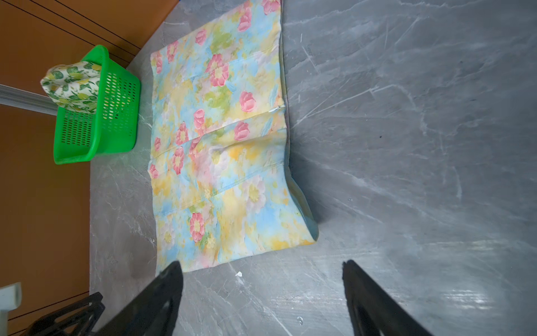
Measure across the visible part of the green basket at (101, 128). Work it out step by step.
Physical size ≈ 24.3 cm
Edge pixels: (93, 157), (103, 46)
Size in the image = √((103 − 93)² + (157 − 46)²) = 111 px
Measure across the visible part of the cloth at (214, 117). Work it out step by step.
Physical size ≈ 42.8 cm
Edge pixels: (200, 28), (238, 258)
Size in the image = √((238 − 200)² + (258 − 28)²) = 233 px
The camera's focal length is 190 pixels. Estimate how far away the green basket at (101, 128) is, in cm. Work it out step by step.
Distance from the camera = focal length × physical size / size in the image = 190 × 24.3 / 111 = 41.6 cm
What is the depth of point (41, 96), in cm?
66.9
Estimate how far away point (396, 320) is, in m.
0.059
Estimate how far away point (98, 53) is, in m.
0.473
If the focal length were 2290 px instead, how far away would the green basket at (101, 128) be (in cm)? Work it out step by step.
Distance from the camera = focal length × physical size / size in the image = 2290 × 24.3 / 111 = 501.3 cm
